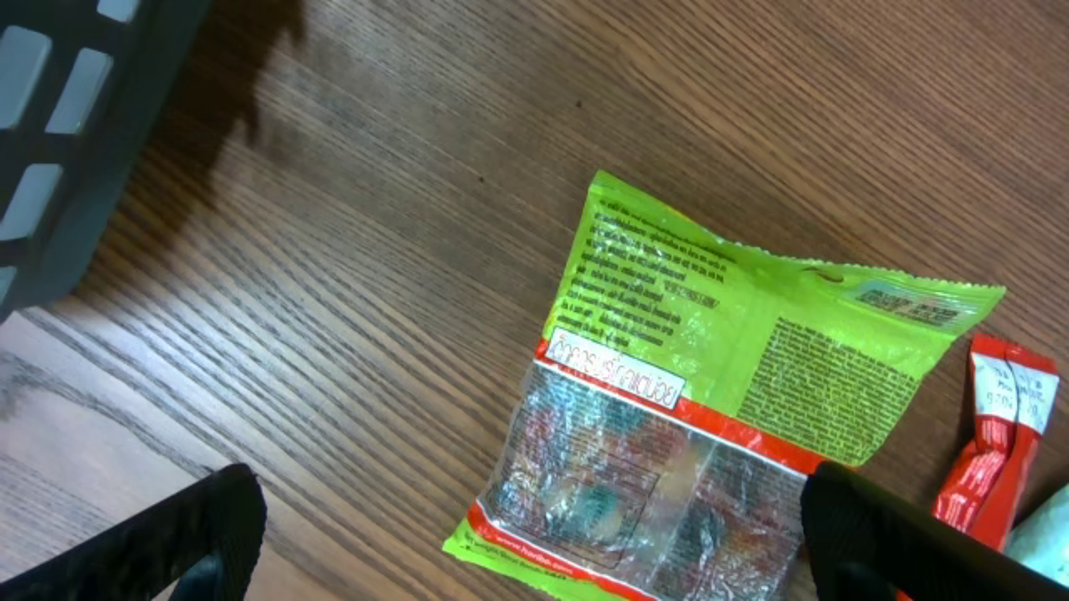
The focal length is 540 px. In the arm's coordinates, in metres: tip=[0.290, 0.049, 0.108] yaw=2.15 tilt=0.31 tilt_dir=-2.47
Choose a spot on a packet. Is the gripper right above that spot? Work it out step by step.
Packet: pixel (732, 364)
Where the gripper would land: (544, 350)
Gap right in the picture ≈ 0.066 m
Gap up in the picture ≈ -0.001 m
Picture right, in the arm's axes = (cos(yaw), sin(yaw)) = (cos(2.15), sin(2.15)) = (-0.547, 0.837)
Picture up, in the arm's axes = (-sin(yaw), cos(yaw)) = (-0.837, -0.547)
Move = gap right × picture right + gap up × picture up = 0.066 × (-0.547, 0.837) + (-0.001) × (-0.837, -0.547) = (-0.035, 0.056) m
Goal = tip + move = (0.290, 0.049) + (-0.035, 0.056) = (0.255, 0.105) m
Length of the move = √((-0.035)² + 0.056²) = 0.066 m
Lined up (within 0.02 m)? 0.066 ≥ 0.02, so no
